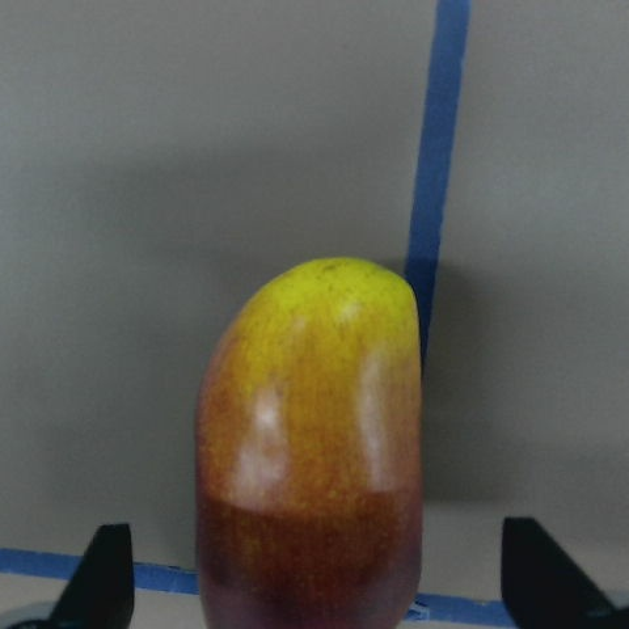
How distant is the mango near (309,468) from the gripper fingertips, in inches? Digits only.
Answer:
1.2
